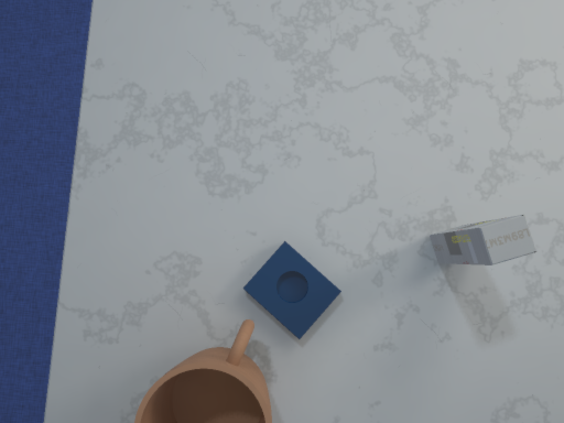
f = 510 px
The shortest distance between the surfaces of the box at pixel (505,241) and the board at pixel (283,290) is 0.089 metres.
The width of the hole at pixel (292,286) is 0.027 metres.
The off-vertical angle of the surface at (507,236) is 90 degrees.
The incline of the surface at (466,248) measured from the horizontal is 90 degrees.
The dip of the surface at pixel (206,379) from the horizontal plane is 0 degrees.
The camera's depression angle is 85 degrees.
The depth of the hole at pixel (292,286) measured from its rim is 0.009 metres.
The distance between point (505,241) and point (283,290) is 0.184 metres.
